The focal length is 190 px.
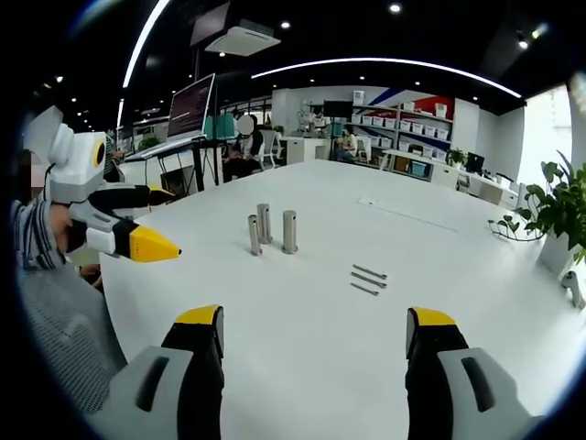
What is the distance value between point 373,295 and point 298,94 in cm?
660.6

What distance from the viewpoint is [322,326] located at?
183 mm

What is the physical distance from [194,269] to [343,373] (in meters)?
0.237

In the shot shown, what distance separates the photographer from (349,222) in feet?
1.321

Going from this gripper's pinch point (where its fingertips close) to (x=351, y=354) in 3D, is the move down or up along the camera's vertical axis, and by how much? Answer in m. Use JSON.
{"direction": "down", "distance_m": 0.064}

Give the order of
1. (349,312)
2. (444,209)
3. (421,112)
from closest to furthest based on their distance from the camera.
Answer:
1. (349,312)
2. (444,209)
3. (421,112)

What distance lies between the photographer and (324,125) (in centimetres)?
411.2

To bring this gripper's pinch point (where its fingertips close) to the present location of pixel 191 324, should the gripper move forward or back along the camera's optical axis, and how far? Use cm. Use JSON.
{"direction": "back", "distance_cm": 2.2}

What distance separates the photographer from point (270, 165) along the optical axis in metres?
2.513

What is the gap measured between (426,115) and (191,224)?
5.424m

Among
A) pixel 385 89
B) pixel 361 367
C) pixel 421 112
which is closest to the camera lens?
pixel 361 367

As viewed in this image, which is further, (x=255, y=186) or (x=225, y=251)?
(x=255, y=186)

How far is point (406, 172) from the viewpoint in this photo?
13.572 ft

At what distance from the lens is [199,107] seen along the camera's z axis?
0.539 metres

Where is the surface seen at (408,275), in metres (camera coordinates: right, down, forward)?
(0.157, 0.077, 0.254)

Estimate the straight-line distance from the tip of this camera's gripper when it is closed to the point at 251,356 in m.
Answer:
0.085

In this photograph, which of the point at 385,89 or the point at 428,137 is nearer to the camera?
the point at 428,137

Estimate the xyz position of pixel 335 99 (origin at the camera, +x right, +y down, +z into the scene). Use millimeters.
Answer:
(953, -3784, 4970)

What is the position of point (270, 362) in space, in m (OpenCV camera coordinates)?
(-0.031, 0.127, 0.142)

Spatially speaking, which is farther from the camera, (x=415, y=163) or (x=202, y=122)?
(x=415, y=163)

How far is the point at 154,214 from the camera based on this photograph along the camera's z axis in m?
0.404

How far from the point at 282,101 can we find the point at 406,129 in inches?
146.70

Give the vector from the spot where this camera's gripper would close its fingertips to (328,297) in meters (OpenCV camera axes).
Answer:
(0.025, 0.027, 0.095)

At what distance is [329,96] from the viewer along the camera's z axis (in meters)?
4.969

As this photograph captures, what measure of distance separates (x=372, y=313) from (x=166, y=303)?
0.826ft

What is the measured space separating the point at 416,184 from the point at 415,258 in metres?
0.642

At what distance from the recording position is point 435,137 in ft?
12.040
